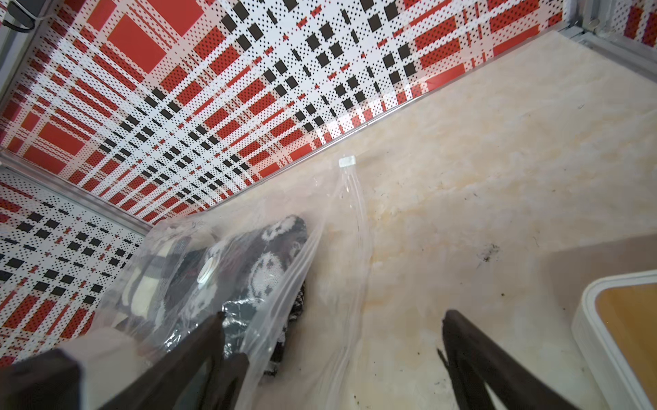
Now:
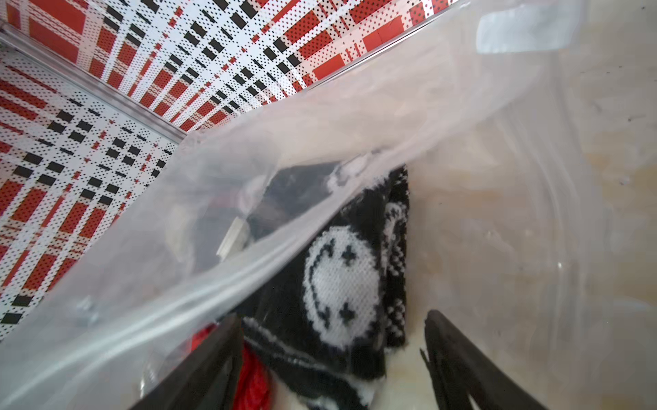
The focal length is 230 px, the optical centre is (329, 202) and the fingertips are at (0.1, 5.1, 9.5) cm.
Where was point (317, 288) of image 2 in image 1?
[254, 286]
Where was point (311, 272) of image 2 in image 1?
[251, 280]
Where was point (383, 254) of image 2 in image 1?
[287, 262]
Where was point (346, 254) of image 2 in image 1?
[268, 263]
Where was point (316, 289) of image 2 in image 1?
[254, 286]
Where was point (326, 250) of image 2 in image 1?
[259, 266]
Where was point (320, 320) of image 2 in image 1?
[256, 299]
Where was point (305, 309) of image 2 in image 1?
[249, 298]
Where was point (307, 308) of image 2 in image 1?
[250, 297]
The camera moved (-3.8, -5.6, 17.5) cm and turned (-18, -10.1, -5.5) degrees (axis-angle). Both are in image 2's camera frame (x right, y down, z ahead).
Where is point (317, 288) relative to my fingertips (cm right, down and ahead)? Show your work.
Match in image 1: (254, 286)
Lens distortion: small
Without the rotation = (254, 286) rotated by (18, 10.1, 5.5) degrees = (296, 204)
Parallax in y = 204 - 288 = -84 px
Pixels from centre = 204 - 202 = 2 px
Depth = (focal length * move down - pixels from centre * move ahead) / parallax = (230 * (-5.6) - 2 * 17.5) / (-84) = (-1288 - 35) / (-84) = -1323 / (-84) = 15.8 cm
Right of the camera ~ -0.9 cm
Down from the camera ~ 5.5 cm
Offset = (right, down, depth) - fingertips = (-0.9, 5.5, 15.8) - (0.1, 5.1, 9.5) = (-1.0, 0.4, 6.3) cm
Would closing now pinch that exact spot? no
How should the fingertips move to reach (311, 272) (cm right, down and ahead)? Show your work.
Match in image 1: (251, 280)
Lens distortion: small
Without the rotation = (251, 280) rotated by (18, 10.1, 5.5) degrees = (294, 198)
Parallax in y = 198 - 272 = -74 px
Pixels from centre = 198 - 202 = -4 px
Depth = (focal length * move down - pixels from centre * move ahead) / parallax = (230 * (-5.6) - (-4) * 17.5) / (-74) = (-1288 - (-70)) / (-74) = -1218 / (-74) = 16.5 cm
Right of the camera ~ -1.3 cm
Down from the camera ~ 4.7 cm
Offset = (right, down, depth) - fingertips = (-1.3, 4.7, 16.5) - (0.1, 5.1, 9.5) = (-1.4, -0.4, 7.0) cm
Would closing now pinch that exact spot? no
